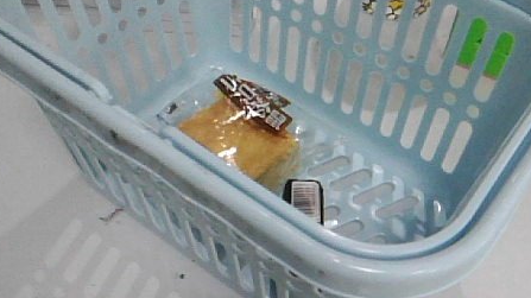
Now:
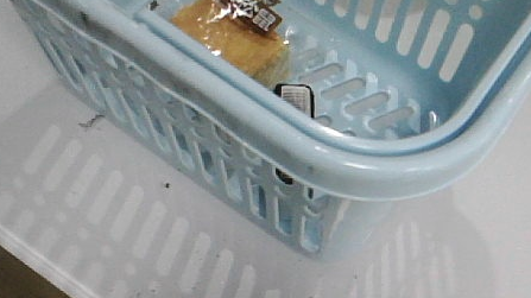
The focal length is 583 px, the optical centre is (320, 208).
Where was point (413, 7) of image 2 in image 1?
[415, 106]
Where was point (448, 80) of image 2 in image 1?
[450, 171]
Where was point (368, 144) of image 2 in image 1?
[374, 248]
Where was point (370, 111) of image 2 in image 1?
[376, 200]
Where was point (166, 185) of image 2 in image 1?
[181, 276]
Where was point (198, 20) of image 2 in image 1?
[215, 121]
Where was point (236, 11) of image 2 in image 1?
[250, 112]
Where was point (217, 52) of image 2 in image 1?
[233, 150]
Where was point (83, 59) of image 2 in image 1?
[107, 161]
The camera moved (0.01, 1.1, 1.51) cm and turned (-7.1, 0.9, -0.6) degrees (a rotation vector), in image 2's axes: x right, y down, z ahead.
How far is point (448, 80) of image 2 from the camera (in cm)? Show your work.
Match in image 1: (450, 171)
Lens distortion: small
With the camera's turn undone = (450, 171) rotated by (7.1, -0.9, 0.6) degrees = (443, 99)
Disparity in y = 99 − 80 = 19 px
Pixels from centre = 99 − 208 = -109 px
Depth = (focal length × move down − pixels from centre × move ahead) ÷ disparity = (583 × 1.1 − (-109) × 1.51) ÷ 19 = (641.3 − (-164.59)) ÷ 19 = 805.89 ÷ 19 = 42.4 cm
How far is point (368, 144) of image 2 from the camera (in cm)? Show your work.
Match in image 1: (374, 248)
Lens distortion: small
With the camera's turn undone = (374, 248) rotated by (7.1, -0.9, 0.6) degrees = (365, 176)
Disparity in y = 176 − 144 = 32 px
Pixels from centre = 176 − 208 = -32 px
Depth = (focal length × move down − pixels from centre × move ahead) ÷ disparity = (583 × 1.1 − (-32) × 1.51) ÷ 32 = (641.3 − (-48.32)) ÷ 32 = 689.62 ÷ 32 = 21.6 cm
